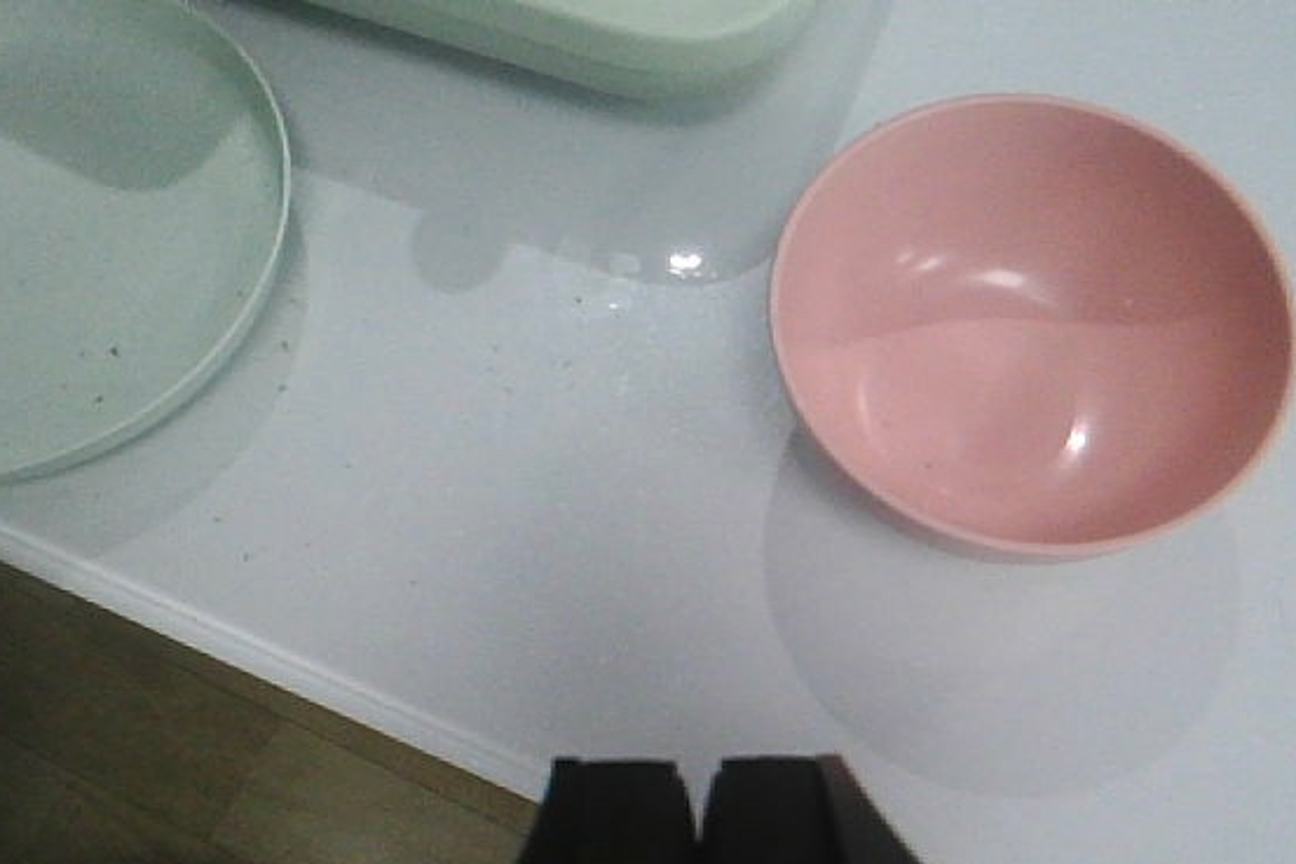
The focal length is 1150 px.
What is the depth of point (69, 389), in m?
0.352
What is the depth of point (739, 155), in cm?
38.6
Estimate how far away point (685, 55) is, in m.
0.332
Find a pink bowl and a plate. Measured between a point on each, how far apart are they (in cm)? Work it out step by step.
Pink bowl: pixel (1037, 317), depth ≈ 35.2 cm
Plate: pixel (108, 134), depth ≈ 38.3 cm
Gap in the image plane ≈ 30.3 cm
Depth gap = 38.3 − 35.2 = 3.1 cm
Straight-line distance = √(gap in the image plane² + depth gap²) = √(30.3² + 3.1²) = 30.5 cm
